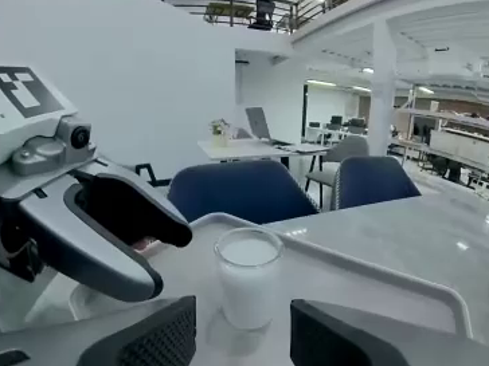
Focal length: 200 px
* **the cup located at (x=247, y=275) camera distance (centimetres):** 14.7
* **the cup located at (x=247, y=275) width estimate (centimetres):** 4.9
